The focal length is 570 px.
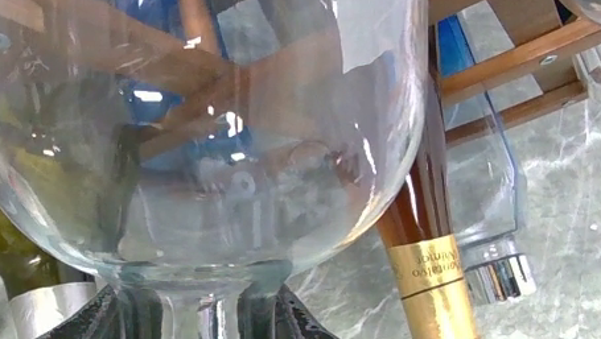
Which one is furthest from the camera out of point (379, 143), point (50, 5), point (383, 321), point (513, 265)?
point (383, 321)

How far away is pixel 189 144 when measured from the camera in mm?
90

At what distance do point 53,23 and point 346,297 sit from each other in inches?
12.33

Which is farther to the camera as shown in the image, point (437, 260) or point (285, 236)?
point (437, 260)

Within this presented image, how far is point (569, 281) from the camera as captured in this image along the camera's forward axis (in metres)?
0.429

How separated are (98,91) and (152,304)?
0.040 meters

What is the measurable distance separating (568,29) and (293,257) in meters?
0.214

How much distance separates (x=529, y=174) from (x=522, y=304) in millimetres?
101

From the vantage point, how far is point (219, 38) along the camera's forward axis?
88mm

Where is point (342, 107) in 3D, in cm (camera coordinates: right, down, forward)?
(0.7, -1.0, 10.2)

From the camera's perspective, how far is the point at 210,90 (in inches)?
3.52

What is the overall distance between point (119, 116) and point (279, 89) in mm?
26

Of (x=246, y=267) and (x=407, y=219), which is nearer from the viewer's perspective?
(x=246, y=267)

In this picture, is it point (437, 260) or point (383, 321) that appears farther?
point (383, 321)

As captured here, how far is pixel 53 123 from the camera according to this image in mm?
90

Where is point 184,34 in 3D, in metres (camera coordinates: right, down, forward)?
(-0.018, -0.020, 0.087)

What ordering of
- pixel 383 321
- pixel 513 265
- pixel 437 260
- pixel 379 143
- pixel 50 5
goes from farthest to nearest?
pixel 383 321, pixel 513 265, pixel 437 260, pixel 379 143, pixel 50 5

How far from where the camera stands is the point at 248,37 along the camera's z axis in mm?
90

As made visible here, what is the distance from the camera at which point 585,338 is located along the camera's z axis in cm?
41.7

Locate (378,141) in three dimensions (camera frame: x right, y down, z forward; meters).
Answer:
(0.014, -0.005, 0.109)

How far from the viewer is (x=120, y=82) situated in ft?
0.288

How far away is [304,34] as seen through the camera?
95 mm

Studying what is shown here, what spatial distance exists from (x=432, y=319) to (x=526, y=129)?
0.879 feet
